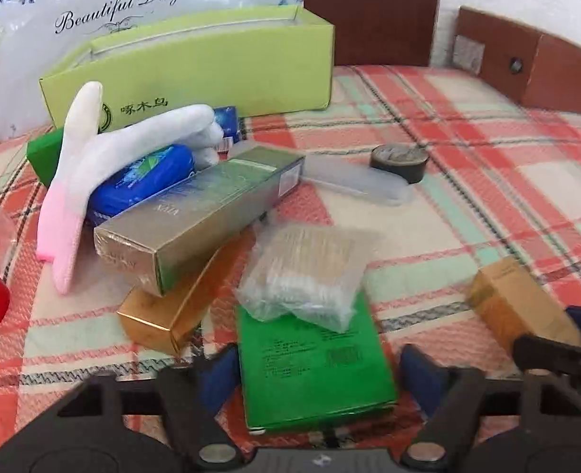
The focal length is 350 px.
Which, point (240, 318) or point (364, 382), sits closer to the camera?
point (364, 382)

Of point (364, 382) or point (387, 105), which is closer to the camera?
point (364, 382)

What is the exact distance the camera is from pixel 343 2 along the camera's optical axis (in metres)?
0.403

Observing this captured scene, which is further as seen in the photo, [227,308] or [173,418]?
[227,308]

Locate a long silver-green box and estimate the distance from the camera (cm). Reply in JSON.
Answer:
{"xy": [197, 218], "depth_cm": 15.0}

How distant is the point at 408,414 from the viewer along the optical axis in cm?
13.2

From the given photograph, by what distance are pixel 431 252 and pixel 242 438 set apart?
0.153m

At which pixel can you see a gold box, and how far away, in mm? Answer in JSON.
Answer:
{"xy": [174, 308], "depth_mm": 150}

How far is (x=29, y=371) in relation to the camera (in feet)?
0.486

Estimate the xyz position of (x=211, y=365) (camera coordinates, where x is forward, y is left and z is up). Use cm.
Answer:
(11.6, 2.8, -4.4)

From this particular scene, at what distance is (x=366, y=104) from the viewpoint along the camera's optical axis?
356 millimetres

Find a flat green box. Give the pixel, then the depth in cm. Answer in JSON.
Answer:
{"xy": [317, 370], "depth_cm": 13.0}

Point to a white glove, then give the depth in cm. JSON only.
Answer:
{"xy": [88, 170], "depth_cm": 16.5}

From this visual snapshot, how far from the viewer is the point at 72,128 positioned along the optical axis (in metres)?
0.205

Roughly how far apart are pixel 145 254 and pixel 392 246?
14.3cm

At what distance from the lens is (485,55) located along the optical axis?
417 millimetres

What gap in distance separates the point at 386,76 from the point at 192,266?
381 mm

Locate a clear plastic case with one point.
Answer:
(354,182)

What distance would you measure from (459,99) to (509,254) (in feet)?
0.852

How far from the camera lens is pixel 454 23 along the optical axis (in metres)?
0.463

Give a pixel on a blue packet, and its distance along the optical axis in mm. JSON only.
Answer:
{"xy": [145, 179], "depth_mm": 170}

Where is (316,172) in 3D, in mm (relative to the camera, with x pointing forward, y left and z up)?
(251, -18, 46)

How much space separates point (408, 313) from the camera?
17.5 cm
